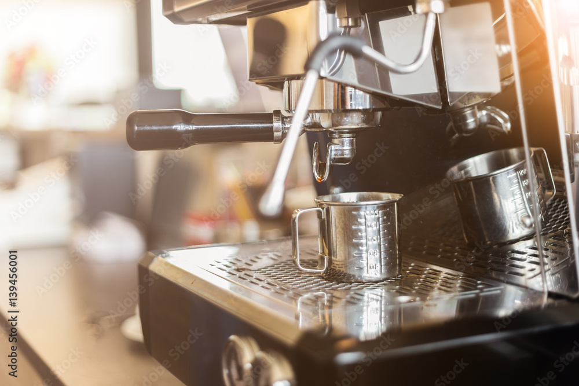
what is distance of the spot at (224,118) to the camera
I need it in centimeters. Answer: 65.3 cm.
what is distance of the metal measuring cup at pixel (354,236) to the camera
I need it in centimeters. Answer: 62.3 cm.
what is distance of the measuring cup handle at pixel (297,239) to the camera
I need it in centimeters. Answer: 64.7 cm.
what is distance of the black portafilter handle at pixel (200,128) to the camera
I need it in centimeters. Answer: 64.3 cm.
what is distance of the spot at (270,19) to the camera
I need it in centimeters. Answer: 62.7 cm.
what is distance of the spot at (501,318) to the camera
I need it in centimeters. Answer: 54.2 cm.
